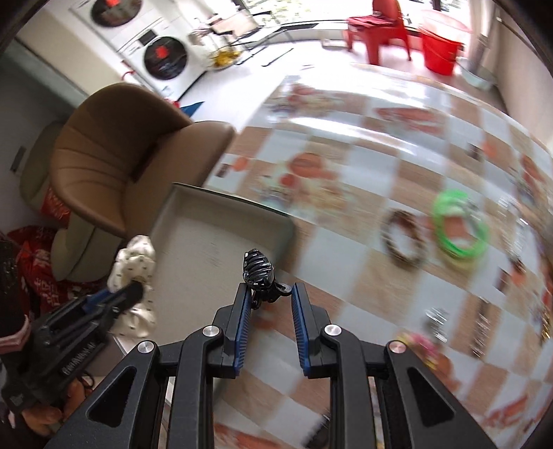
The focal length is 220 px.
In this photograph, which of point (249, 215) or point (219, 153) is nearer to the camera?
point (249, 215)

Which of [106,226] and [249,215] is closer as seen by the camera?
[249,215]

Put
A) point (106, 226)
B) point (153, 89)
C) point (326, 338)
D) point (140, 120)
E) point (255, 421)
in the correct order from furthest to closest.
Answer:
point (153, 89) > point (140, 120) > point (106, 226) > point (255, 421) > point (326, 338)

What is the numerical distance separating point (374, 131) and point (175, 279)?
14.16 inches

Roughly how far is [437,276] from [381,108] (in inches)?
9.99

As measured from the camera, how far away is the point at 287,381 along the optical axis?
0.194 m

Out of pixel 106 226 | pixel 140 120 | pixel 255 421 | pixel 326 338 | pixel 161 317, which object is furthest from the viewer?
pixel 140 120

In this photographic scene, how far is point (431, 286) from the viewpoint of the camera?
0.180m

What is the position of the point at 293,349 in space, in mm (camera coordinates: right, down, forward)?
(20, 136, 207)

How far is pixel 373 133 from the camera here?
0.877ft

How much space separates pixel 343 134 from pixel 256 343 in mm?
298

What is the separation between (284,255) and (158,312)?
0.219 m

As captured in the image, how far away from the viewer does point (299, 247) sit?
249mm

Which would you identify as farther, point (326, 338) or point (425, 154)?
point (425, 154)

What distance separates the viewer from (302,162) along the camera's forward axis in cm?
29.1

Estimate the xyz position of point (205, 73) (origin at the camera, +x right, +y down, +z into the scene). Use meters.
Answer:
(-0.774, -1.700, 1.895)

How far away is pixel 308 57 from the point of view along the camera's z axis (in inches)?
53.57

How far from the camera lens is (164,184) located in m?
0.586

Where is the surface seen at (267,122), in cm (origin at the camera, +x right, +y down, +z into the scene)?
(-1.4, -17.7, 34.6)

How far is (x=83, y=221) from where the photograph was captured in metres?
0.872

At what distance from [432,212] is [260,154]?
25.5 centimetres

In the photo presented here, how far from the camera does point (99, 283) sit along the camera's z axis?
1.184 meters

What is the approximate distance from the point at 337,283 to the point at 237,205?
15.4 centimetres
